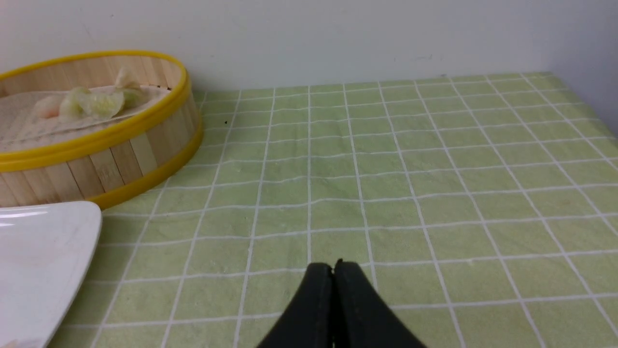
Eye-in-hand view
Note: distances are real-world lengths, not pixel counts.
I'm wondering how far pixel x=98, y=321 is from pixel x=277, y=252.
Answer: About 130 mm.
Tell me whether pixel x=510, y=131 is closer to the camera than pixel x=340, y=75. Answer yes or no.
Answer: Yes.
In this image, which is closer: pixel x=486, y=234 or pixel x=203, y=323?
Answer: Pixel x=203, y=323.
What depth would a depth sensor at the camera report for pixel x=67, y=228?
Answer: About 366 mm.
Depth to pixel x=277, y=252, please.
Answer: About 337 mm.
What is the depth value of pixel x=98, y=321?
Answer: About 299 mm.
